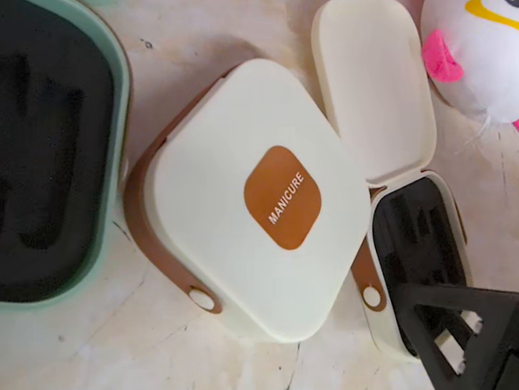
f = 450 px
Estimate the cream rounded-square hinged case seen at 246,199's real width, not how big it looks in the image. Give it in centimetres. 10.5
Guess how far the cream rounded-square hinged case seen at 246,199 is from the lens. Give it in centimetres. 19.1
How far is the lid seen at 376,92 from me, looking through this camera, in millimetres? 306
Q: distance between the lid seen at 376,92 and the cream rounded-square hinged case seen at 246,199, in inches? 6.0
